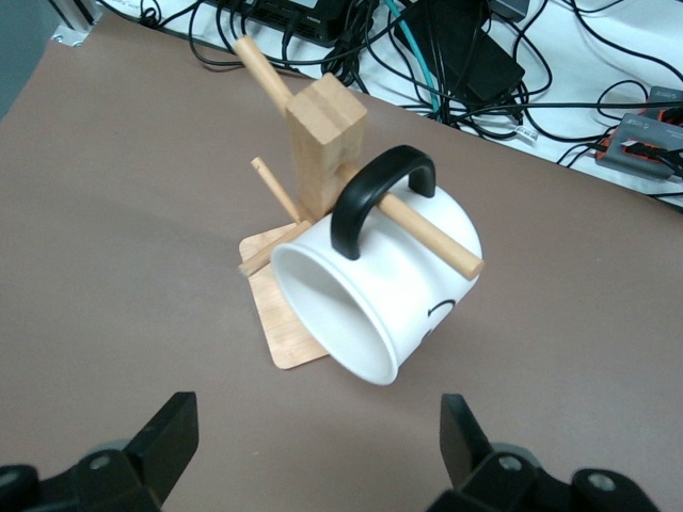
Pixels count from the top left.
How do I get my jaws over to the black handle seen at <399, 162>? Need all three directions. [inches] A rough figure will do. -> Right: 1 inch / up: 4 inches / forward: 1 inch
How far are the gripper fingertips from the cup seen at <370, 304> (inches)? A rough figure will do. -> 2 inches
